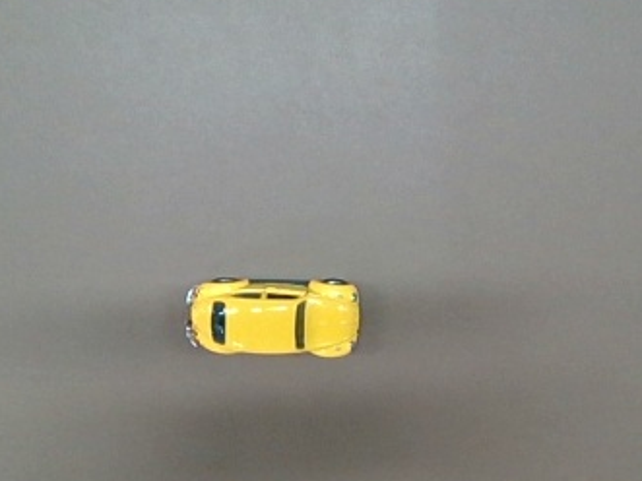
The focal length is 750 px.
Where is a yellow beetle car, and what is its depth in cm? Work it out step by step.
Location: (235, 317)
Opposite edges: (188, 315), (359, 318)
Size in pixels = √((359 - 188)² + (318 - 315)²) = 171 px
True size ≈ 10.6 cm
Depth = focal length · true size / size in pixels = 750 · 10.6 / 171 = 46.5 cm
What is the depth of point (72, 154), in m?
0.470
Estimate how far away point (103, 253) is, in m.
0.480
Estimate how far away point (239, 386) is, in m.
0.496
